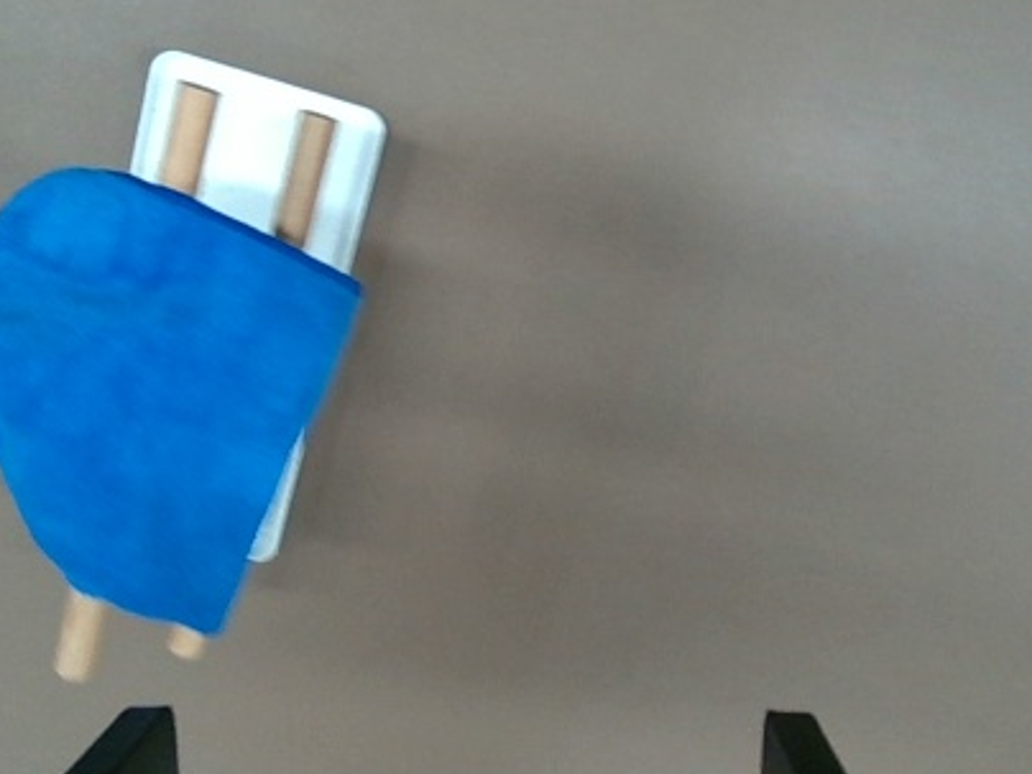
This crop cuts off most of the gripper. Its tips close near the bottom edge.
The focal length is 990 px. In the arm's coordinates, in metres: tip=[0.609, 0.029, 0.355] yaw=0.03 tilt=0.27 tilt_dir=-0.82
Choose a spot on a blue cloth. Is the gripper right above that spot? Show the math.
Blue cloth: pixel (134, 348)
Going straight down, the gripper lands at: (384, 322)
Error right in the image ≈ -0.090 m
Error up in the image ≈ 0.028 m, ignoring height (the point only appears below the landing spot because of the viewpoint)
Image right, in the arm's axes = (cos(yaw), sin(yaw)) = (cos(0.03), sin(0.03)) = (1.000, 0.030)
Image up, in the arm's axes = (-sin(yaw), cos(yaw)) = (-0.030, 1.000)
Move = error right · image right + error up · image up = -0.090 · (1.000, 0.030) + 0.028 · (-0.030, 1.000) = (-0.091, 0.025) m
Goal = tip + move = (0.609, 0.029) + (-0.091, 0.025) = (0.518, 0.054) m
Distance to move = √((-0.091)² + 0.025²) = 0.094 m
Lined up (within 0.02 m)? 0.094 ≥ 0.02, so no
